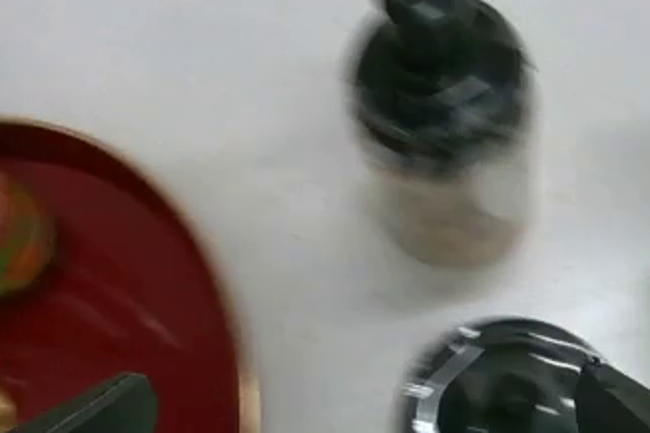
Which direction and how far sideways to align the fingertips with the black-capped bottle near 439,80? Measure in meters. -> 0.021 m to the right.
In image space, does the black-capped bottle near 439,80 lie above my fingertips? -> Yes.
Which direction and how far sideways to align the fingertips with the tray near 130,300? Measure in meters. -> 0.109 m to the left.
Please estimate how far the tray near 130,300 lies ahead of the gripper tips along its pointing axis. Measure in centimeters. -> About 14.0 cm.
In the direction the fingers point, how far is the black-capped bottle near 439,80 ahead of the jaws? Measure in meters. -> About 0.117 m.
